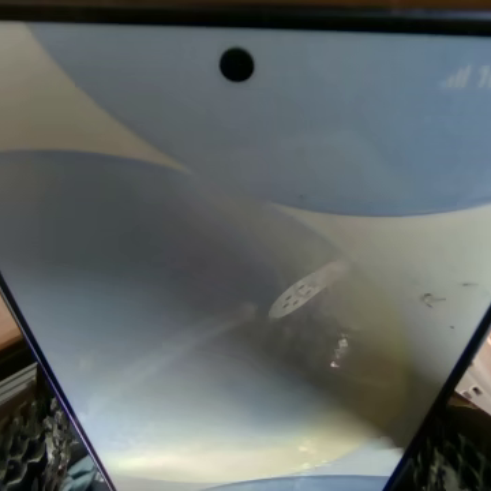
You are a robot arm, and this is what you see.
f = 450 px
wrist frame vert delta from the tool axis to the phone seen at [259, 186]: Up by 0.054 metres.
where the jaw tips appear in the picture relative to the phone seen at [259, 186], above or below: Below.
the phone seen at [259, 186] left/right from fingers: Right by 0.002 metres.
